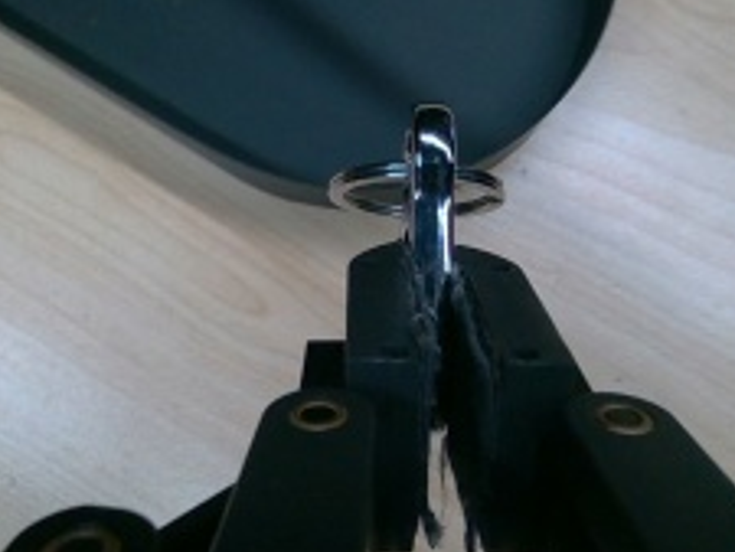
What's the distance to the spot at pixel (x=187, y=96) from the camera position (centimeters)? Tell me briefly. Maybe 22.4 centimetres.
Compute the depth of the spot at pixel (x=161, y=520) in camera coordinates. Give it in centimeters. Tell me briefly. Estimated at 21.0 centimetres.
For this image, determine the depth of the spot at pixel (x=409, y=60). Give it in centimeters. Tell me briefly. About 22.6 centimetres from the camera.
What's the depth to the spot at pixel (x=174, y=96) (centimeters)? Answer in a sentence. The spot at pixel (x=174, y=96) sits about 22.4 centimetres away.
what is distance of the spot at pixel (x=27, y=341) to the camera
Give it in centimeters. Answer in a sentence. The depth is 21.6 centimetres.
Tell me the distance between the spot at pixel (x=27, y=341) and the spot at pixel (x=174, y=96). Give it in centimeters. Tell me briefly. Around 8.8 centimetres, point to point.
